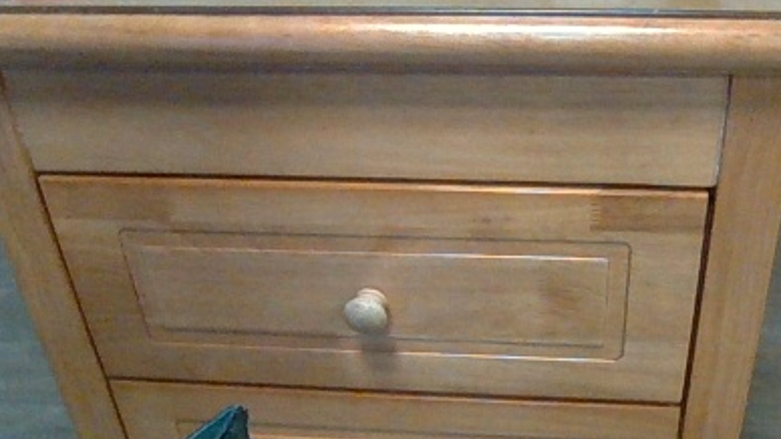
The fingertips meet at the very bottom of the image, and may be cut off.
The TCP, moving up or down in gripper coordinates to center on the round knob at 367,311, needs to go 19 cm down.
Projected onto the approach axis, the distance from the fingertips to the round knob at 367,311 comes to 30 cm.
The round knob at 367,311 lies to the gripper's left.
